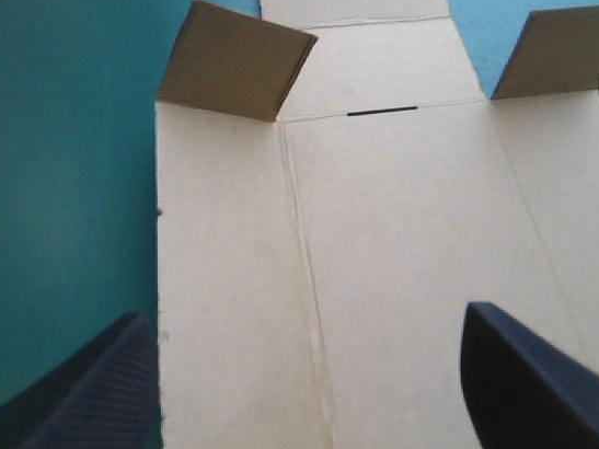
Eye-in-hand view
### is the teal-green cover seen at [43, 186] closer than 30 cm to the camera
No.

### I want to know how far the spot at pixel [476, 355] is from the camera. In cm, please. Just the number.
11.0

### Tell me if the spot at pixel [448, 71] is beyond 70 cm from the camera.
No.

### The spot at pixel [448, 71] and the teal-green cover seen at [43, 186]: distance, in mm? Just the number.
340

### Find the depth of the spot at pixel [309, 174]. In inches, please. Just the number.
16.3

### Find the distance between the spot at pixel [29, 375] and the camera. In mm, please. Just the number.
346

